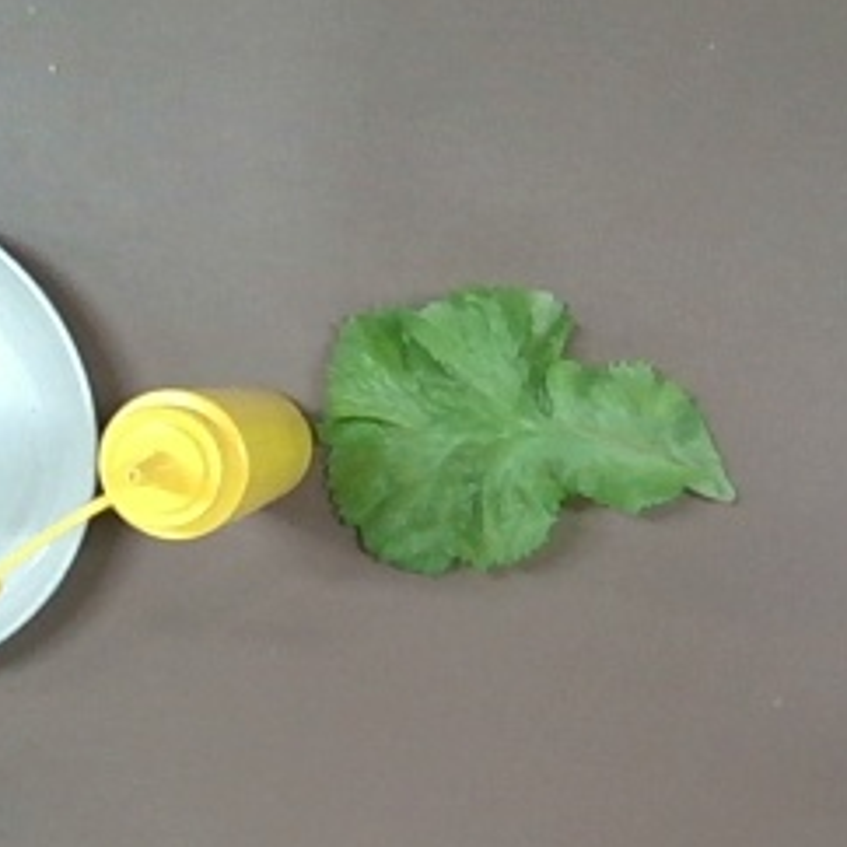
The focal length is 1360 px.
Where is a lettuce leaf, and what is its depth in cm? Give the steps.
Position in the image: (467, 432)
Edge pixels: (328, 467), (667, 382)
Size in pixels = √((667 - 328)² + (467 - 382)²) = 349 px
Physical size ≈ 14.3 cm
Distance from the camera = focal length × physical size / size in pixels = 1360 × 14.3 / 349 = 55.7 cm
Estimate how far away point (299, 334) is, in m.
0.560
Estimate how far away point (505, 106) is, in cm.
54.5
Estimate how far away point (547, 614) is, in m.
0.575
